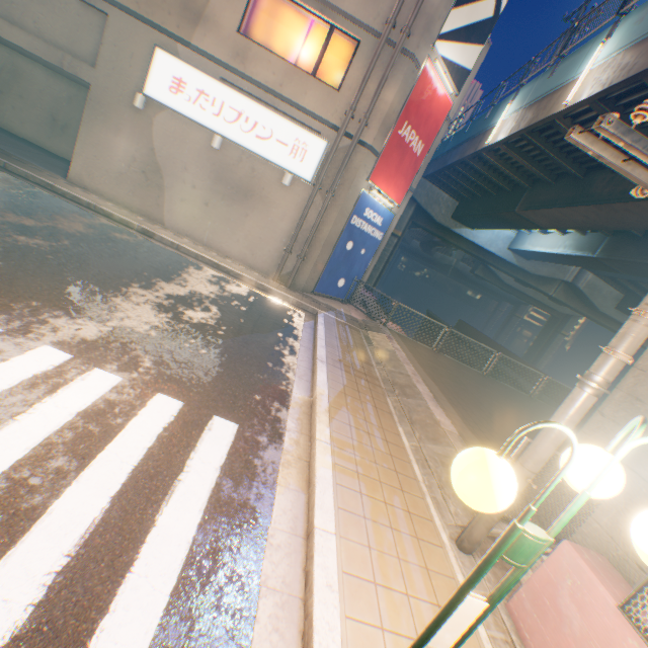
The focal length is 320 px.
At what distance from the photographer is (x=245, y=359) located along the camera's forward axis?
6035 mm

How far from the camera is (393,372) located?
334 inches

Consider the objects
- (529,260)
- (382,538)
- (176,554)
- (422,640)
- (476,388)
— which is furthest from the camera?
(529,260)

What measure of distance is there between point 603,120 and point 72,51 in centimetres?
1536

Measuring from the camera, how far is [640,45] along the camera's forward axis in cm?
842

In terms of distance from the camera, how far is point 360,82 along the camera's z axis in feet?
34.9

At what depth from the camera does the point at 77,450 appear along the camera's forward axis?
9.71 ft

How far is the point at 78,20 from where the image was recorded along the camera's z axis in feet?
34.6

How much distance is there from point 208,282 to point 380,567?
796cm

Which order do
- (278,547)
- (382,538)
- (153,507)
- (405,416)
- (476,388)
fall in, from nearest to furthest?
1. (153,507)
2. (278,547)
3. (382,538)
4. (405,416)
5. (476,388)

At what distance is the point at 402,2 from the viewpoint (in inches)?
394

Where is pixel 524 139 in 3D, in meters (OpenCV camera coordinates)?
(8.16, -7.50, 13.16)

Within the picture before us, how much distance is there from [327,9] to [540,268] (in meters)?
24.8

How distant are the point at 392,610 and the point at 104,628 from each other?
7.02 ft

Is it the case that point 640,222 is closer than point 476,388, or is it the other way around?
point 476,388

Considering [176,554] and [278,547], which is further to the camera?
[278,547]

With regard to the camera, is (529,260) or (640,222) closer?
(640,222)

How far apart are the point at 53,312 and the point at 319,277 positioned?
9.43 meters

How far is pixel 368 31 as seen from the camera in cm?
1050

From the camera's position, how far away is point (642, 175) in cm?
279

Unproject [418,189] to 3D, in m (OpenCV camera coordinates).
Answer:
(7.28, -10.32, 24.92)

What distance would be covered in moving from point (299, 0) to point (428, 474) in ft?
45.3

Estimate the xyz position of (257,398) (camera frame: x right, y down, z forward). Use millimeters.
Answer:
(-1038, 1165, 5070)
